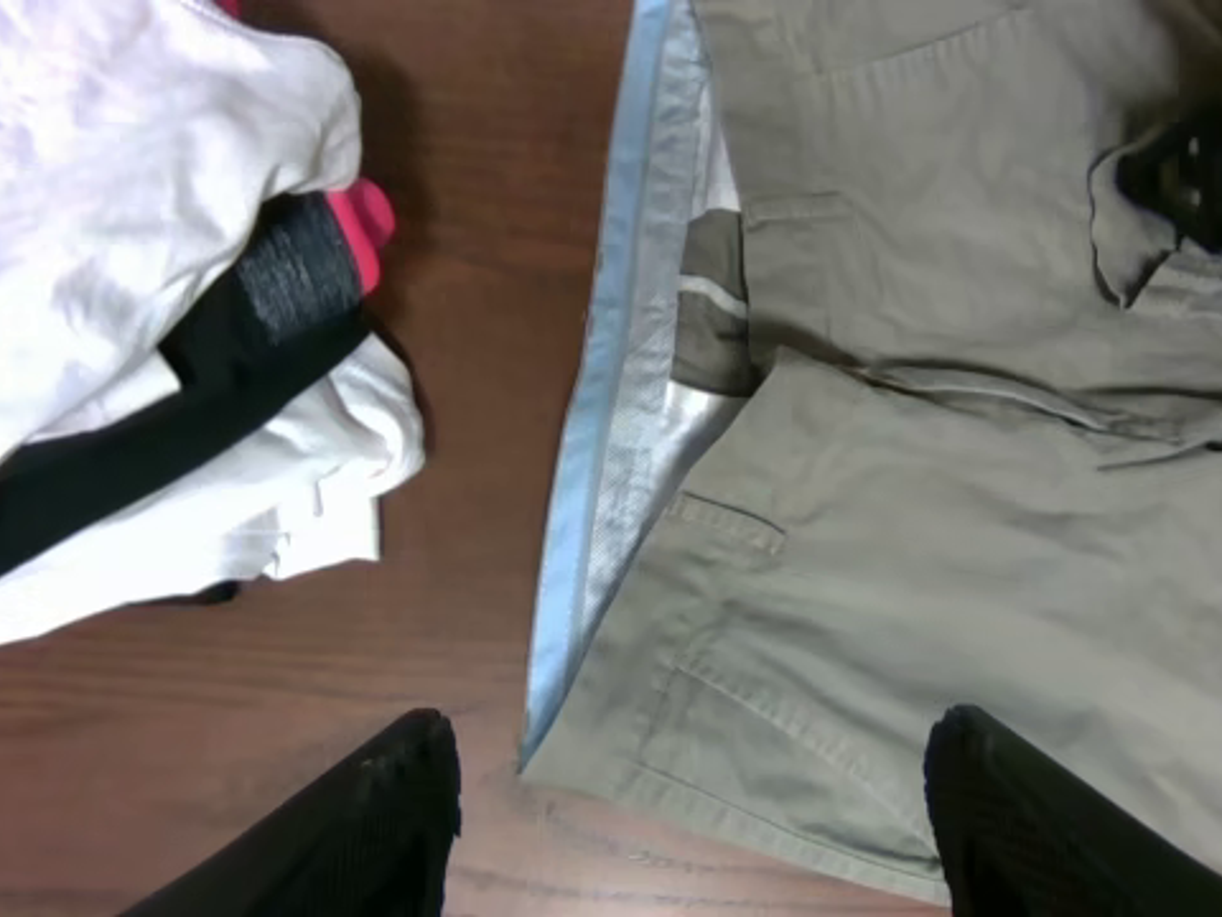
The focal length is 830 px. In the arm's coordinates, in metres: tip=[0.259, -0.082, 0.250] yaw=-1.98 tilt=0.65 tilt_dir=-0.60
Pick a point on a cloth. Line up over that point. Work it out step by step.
Cloth: at (110, 123)
Spot straight below the gripper: (603, 650)
Offset right in the image: about -0.155 m
Offset up in the image: about 0.155 m
Image right, in the arm's axes = (cos(yaw), sin(yaw)) = (cos(-1.98), sin(-1.98)) = (-0.398, -0.917)
Image up, in the arm's axes = (-sin(yaw), cos(yaw)) = (0.917, -0.398)
Move = offset right * image right + offset up * image up = -0.155 * (-0.398, -0.917) + 0.155 * (0.917, -0.398) = (0.204, 0.080) m
New position = tip + move = (0.259, -0.082) + (0.204, 0.080) = (0.463, -0.002) m
Length of the move = sqrt(0.204^2 + 0.080^2) = 0.219 m
Already lined up (within 0.02 m)? 0.219 >= 0.02, so no
